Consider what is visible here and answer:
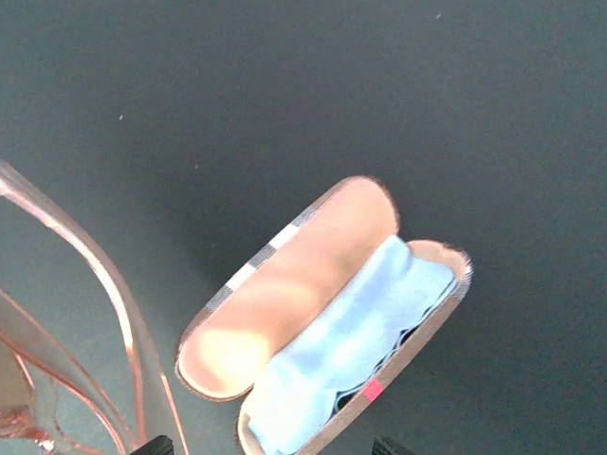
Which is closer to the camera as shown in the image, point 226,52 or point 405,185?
point 405,185

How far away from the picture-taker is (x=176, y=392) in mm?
248

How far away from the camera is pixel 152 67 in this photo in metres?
0.340

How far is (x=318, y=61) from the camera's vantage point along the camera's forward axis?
33.5 cm

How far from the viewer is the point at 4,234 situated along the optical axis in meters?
0.290

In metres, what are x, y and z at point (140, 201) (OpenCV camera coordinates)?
(-0.121, -0.019, 0.296)

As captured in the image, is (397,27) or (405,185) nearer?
(405,185)

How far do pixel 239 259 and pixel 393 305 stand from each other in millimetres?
105

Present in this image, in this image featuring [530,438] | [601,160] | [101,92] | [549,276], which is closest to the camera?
[530,438]

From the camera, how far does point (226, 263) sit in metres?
0.277

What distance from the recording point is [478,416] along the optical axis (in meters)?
0.242

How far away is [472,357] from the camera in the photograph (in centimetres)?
25.3

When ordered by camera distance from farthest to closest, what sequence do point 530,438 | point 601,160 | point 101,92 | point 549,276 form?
point 101,92 → point 601,160 → point 549,276 → point 530,438

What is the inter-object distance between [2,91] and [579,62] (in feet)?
1.553

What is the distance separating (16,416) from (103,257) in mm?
167

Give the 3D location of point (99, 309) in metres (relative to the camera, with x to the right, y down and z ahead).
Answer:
(-0.139, 0.056, 0.268)

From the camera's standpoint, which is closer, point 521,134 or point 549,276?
point 549,276

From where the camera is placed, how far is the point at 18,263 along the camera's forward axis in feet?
0.921

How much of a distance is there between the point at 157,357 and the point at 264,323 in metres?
0.080

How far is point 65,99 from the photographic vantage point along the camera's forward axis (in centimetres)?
33.3

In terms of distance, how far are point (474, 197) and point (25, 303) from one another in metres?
0.320

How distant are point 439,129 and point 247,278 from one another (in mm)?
185

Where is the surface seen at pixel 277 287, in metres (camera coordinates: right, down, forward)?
(-0.015, 0.034, 0.235)
